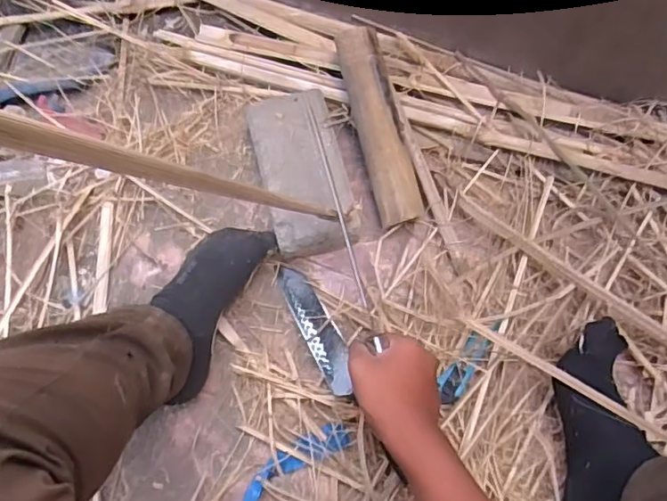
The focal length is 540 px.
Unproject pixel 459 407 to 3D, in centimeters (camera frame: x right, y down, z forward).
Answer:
(14.4, 18.0, 61.9)

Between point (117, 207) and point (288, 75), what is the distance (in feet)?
0.96

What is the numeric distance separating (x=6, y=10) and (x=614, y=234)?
0.88 meters

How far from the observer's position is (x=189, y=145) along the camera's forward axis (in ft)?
2.42

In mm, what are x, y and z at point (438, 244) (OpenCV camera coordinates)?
(134, -7, 691)

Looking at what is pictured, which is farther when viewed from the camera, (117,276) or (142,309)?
(117,276)

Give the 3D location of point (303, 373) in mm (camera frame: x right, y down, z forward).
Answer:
(-36, 147, 645)

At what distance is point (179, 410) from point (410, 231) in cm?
36.3

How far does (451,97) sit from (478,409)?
0.39m

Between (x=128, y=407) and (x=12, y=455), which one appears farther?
(x=128, y=407)

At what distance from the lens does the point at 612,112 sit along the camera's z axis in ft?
2.26

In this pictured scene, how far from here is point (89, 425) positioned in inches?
13.36

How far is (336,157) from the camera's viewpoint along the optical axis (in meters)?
0.68

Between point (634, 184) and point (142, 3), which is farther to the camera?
point (142, 3)

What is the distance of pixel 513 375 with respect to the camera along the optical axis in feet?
2.07

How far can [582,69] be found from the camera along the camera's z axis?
682 mm

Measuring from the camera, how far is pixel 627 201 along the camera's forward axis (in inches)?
26.04

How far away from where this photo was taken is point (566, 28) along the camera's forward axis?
659 mm

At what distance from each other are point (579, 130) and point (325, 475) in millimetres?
526

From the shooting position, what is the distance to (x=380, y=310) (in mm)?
657

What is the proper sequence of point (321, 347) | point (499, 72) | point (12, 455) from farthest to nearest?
point (499, 72), point (321, 347), point (12, 455)

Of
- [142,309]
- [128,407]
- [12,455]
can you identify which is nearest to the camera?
[12,455]

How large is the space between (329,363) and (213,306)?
0.15 m
